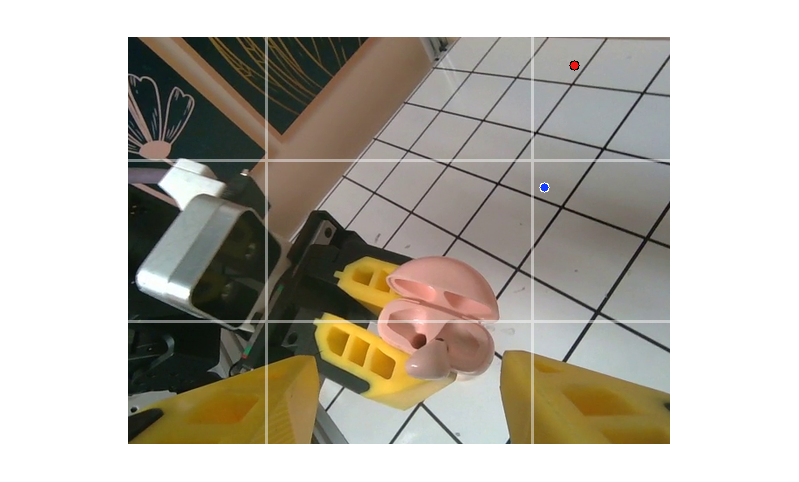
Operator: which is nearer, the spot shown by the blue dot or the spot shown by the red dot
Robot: Going with the spot shown by the blue dot.
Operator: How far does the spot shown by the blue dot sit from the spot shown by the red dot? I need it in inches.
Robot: approx 9.3in
